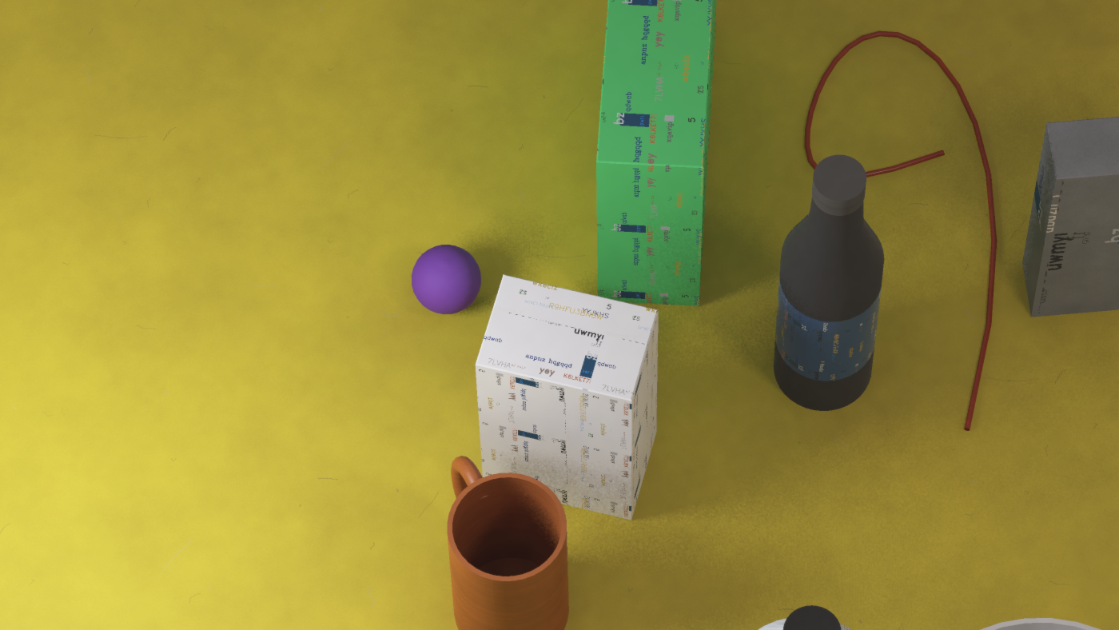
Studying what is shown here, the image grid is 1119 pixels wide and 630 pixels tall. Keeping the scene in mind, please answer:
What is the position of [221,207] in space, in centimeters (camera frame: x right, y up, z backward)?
(-21.1, 6.7, -264.4)

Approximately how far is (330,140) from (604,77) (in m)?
0.250

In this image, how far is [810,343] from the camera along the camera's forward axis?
2498mm

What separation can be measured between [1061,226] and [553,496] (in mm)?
347

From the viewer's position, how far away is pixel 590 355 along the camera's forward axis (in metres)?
2.412

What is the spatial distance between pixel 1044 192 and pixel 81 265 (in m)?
0.597

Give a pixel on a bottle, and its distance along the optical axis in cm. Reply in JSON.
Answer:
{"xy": [829, 293], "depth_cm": 244.5}

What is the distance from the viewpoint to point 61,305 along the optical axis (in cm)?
261.3

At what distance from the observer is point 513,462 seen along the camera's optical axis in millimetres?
2511

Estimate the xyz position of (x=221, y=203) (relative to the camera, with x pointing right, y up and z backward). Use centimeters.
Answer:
(-21.1, 7.0, -264.5)

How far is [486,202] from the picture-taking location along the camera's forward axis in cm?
264.3

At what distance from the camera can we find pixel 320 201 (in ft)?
8.677

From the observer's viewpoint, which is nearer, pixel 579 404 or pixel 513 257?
pixel 579 404

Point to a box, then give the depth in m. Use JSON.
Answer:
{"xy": [654, 149], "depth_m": 2.462}

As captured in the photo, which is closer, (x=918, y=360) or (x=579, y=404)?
(x=579, y=404)

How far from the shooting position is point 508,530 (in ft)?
8.168

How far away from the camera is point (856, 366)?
253.2 centimetres

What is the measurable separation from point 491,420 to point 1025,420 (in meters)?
0.336
